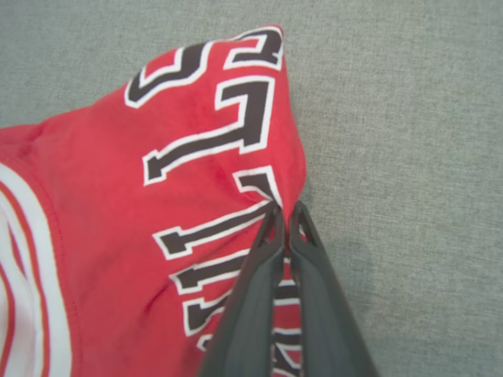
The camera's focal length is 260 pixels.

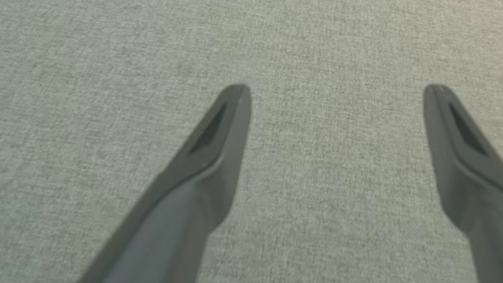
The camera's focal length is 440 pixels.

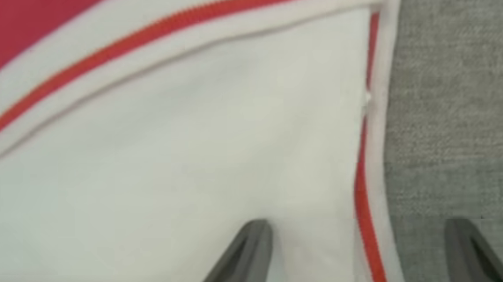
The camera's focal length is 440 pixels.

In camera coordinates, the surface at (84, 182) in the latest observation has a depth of 4.6 inches.
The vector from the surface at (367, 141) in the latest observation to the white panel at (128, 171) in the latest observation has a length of 2.3 inches.
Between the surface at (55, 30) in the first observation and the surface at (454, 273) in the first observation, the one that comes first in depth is the surface at (454, 273) in the first observation.
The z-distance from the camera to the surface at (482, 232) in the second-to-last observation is 2.8 inches.
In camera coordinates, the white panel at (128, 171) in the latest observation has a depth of 4.5 inches.
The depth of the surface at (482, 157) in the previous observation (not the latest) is 3.0 inches.
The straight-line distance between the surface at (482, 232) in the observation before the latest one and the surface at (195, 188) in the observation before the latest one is 2.0 inches.
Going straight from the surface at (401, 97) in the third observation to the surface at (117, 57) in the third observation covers 2.6 inches.
